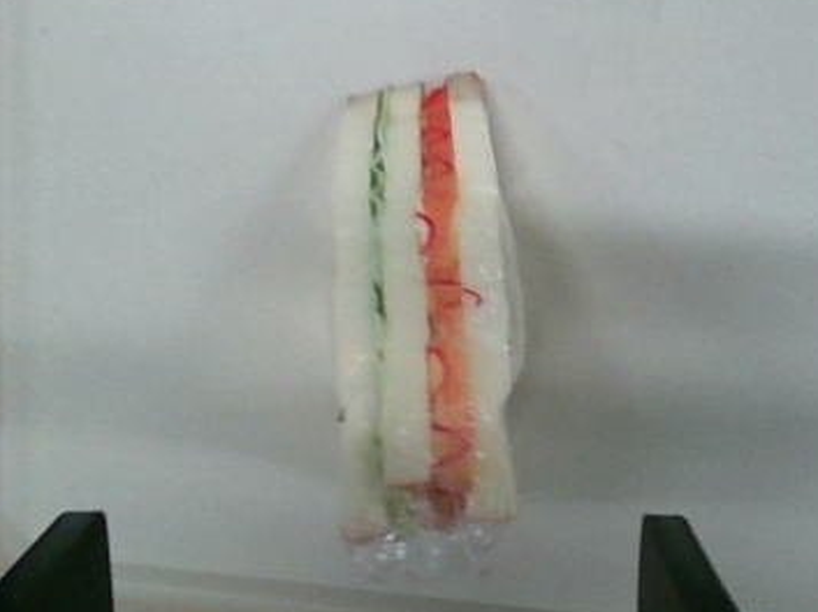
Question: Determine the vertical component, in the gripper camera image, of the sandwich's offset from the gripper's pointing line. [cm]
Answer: Aligning the fingers with the sandwich, as seen in the wrist camera, takes a vertical move of 1.3 cm up.

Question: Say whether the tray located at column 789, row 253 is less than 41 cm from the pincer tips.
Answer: yes

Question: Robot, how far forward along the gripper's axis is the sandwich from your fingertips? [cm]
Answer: Counting only the direction the gripper points, the sandwich is ahead of the jaw tips by 9.5 cm.

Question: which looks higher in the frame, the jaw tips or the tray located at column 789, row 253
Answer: The tray located at column 789, row 253 is higher in the frame.

